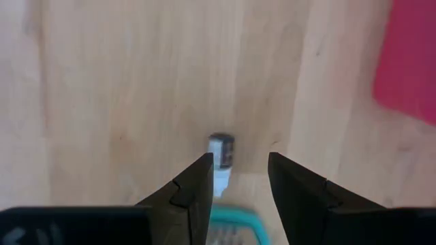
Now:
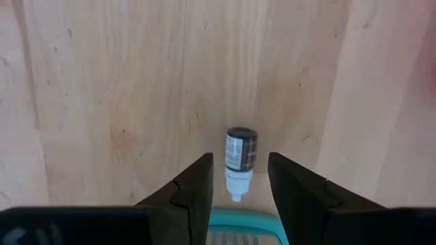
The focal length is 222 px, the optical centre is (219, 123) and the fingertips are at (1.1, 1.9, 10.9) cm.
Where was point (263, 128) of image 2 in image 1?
[240, 133]
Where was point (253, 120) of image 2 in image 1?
[231, 127]
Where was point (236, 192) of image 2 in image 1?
[218, 187]
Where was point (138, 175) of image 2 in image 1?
[134, 174]
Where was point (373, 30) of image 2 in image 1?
[323, 58]
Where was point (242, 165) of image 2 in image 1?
[222, 165]
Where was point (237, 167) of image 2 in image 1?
[217, 166]
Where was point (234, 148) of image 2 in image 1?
[214, 150]
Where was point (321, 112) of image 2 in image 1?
[287, 121]
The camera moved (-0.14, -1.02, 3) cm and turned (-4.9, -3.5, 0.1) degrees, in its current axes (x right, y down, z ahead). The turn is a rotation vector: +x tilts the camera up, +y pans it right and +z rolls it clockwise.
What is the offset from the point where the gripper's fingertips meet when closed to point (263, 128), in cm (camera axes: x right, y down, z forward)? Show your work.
In image 1: (240, 133)
Lens distortion: small
With the camera's turn undone = (240, 133) rotated by (4.9, 3.5, -0.1) degrees = (254, 114)
Shift in y = 114 - 128 = -14 px
Pixels from centre = 114 - 123 = -9 px
Depth = (focal length · move down - pixels from centre · move ahead) / shift = (222 · (-1.02) - (-9) · 3) / (-14) = (-226.44 - (-27)) / (-14) = -199.44 / (-14) = 14.2 cm
Right of the camera = (x - centre x) · depth / focal length = (263 - 219) · 14.2 / 222 = 2.8 cm
Down from the camera = (y - centre y) · depth / focal length = (128 - 123) · 14.2 / 222 = 0.3 cm
Offset = (right, down, depth) - fingertips = (2.8, 0.3, 14.2) - (1.1, 1.9, 10.9) = (1.7, -1.6, 3.3) cm
Between the fingers? no
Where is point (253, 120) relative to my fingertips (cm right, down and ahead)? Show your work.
In image 1: (231, 127)
Lens distortion: small
With the camera's turn undone = (231, 127) rotated by (4.9, 3.5, -0.1) degrees = (245, 108)
Shift in y = 108 - 120 = -12 px
Pixels from centre = 108 - 123 = -15 px
Depth = (focal length · move down - pixels from centre · move ahead) / shift = (222 · (-1.02) - (-15) · 3) / (-12) = (-226.44 - (-45)) / (-12) = -181.44 / (-12) = 15.1 cm
Right of the camera = (x - centre x) · depth / focal length = (253 - 219) · 15.1 / 222 = 2.3 cm
Down from the camera = (y - centre y) · depth / focal length = (120 - 123) · 15.1 / 222 = -0.2 cm
Offset = (right, down, depth) - fingertips = (2.3, -0.2, 15.1) - (1.1, 1.9, 10.9) = (1.2, -2.1, 4.2) cm
Between the fingers? no
